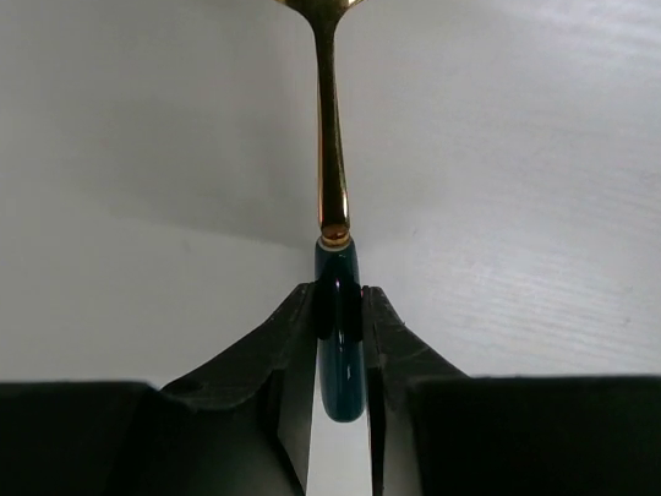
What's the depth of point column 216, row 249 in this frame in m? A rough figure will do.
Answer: 0.18 metres
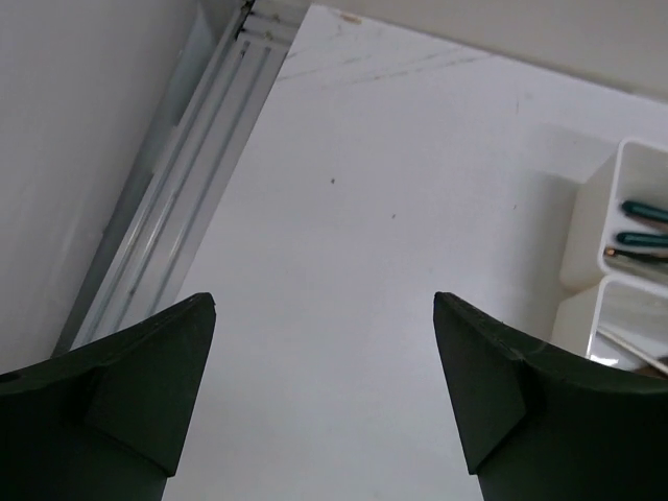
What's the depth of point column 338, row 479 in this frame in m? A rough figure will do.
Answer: 0.39 metres
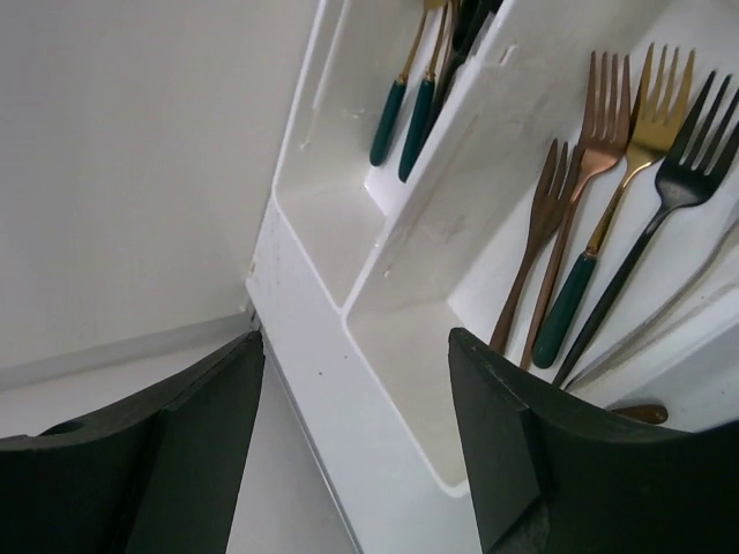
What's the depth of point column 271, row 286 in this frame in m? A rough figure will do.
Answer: 0.68 metres
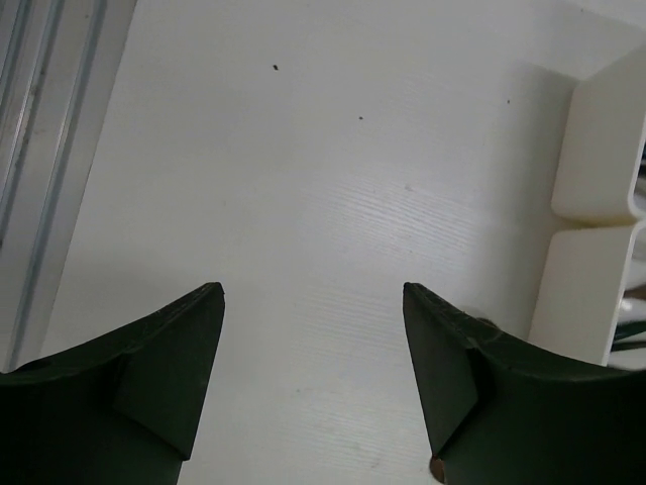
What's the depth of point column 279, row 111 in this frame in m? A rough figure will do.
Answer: 0.32 metres
